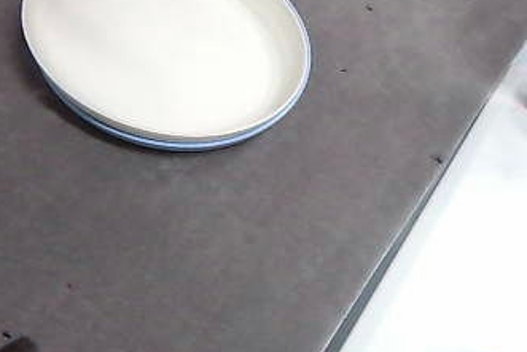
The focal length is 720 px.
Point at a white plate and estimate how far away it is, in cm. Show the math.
Position in the image: (155, 32)
Edge pixels: (23, 19), (310, 62)
Size in the image = √((310 - 23)² + (62 - 19)²) = 290 px
Real size ≈ 20.6 cm
Distance from the camera = focal length · real size / size in the image = 720 · 20.6 / 290 = 51.1 cm
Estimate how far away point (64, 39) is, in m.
0.527
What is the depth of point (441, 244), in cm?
50.9
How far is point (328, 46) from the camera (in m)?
0.599
